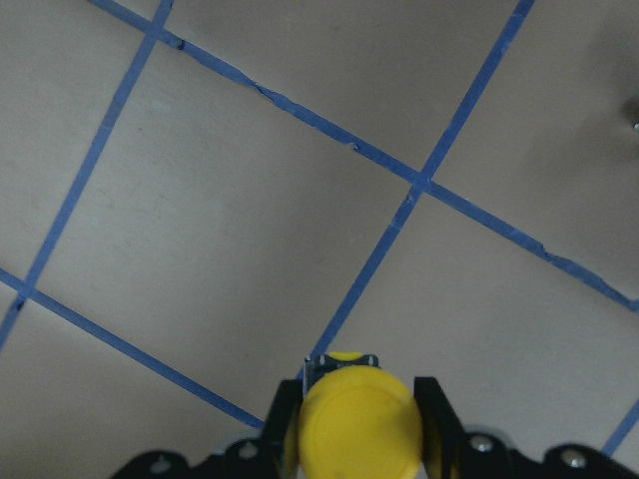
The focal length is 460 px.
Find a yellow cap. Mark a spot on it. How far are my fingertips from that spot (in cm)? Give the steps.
Where the fingertips would meet: at (356, 409), depth ≈ 16.0 cm
Yellow cap: at (360, 419), depth ≈ 13.9 cm
Forward = object depth - fingertip depth = 13.9 - 16.0 = -2.1 cm
Right of the fingertips ≈ 0.0 cm
Down from the fingertips ≈ -0.5 cm
Total distance = √(forward² + right² + down²) = √((-2.1)² + 0.0² + (-0.5)²) = 2.2 cm
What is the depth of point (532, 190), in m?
0.35
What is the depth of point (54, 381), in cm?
39.8
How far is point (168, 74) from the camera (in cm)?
35.9
